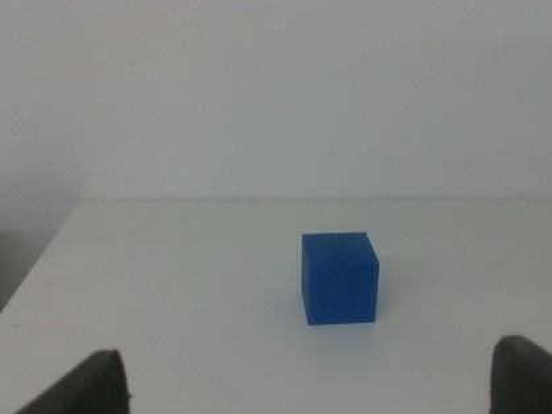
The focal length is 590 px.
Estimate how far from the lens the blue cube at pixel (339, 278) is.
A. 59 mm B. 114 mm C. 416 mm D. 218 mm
C
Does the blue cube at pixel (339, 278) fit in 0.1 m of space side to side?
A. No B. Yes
B
